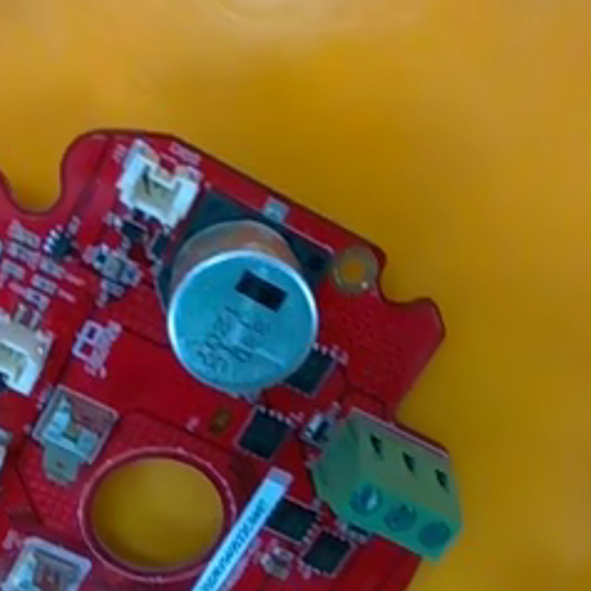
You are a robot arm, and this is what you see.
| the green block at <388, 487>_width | 1.9 cm |
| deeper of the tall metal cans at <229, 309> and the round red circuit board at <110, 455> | the round red circuit board |
